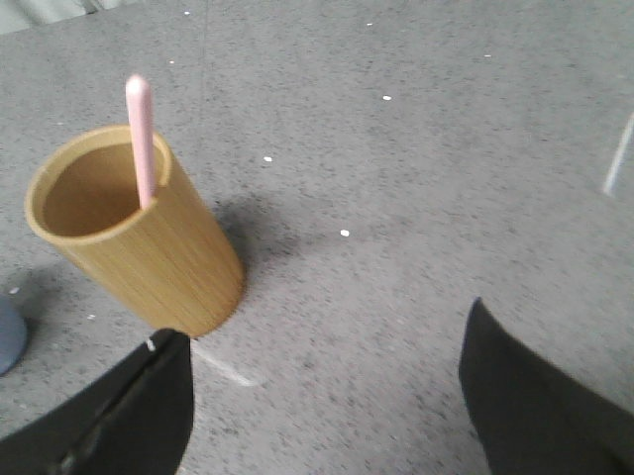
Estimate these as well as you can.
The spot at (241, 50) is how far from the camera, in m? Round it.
The depth is 0.52m.
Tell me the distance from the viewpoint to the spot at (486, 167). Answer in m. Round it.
The spot at (486, 167) sits about 0.38m away.
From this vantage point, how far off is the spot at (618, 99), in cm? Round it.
That's 39cm.
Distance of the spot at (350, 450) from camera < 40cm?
yep
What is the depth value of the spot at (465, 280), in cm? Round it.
33cm or so.
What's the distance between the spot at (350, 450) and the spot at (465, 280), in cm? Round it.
Somewhere around 13cm.
